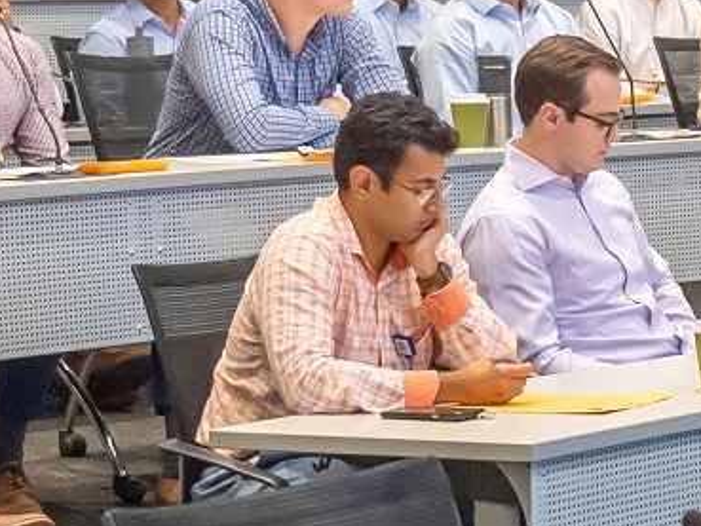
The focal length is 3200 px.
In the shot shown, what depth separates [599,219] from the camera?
17.0 feet

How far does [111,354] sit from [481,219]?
7.63 feet

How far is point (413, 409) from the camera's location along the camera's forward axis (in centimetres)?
430

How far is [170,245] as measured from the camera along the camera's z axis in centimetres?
604

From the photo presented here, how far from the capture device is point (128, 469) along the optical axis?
678 centimetres

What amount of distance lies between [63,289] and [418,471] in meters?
2.65

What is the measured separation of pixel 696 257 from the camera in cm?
686

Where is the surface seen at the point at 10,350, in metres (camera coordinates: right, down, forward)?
(-0.57, 0.15, 5.77)

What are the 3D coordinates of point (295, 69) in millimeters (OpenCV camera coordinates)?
(-106, -399, 6765)

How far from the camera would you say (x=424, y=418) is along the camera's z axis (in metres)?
4.27

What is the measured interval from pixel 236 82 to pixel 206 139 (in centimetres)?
17

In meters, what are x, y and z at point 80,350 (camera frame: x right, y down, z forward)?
(-0.46, 0.15, 5.93)

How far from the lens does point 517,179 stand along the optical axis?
5.12 metres

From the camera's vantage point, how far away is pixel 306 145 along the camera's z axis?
6.65 m

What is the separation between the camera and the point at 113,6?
28.9 ft
